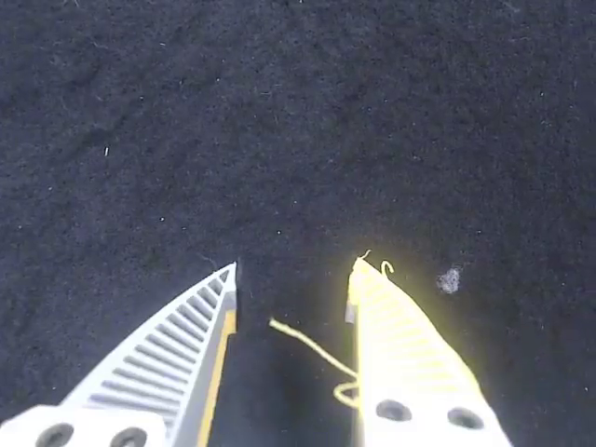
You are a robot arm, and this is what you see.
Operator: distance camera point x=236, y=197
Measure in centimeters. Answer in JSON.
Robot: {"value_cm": 18}
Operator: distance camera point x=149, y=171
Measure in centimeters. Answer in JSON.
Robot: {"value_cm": 17}
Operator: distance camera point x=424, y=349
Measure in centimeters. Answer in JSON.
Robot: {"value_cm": 9}
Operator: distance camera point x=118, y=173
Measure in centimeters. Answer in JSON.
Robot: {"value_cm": 17}
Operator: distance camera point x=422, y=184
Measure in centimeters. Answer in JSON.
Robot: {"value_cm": 19}
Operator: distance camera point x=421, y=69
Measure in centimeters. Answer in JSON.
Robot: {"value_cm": 20}
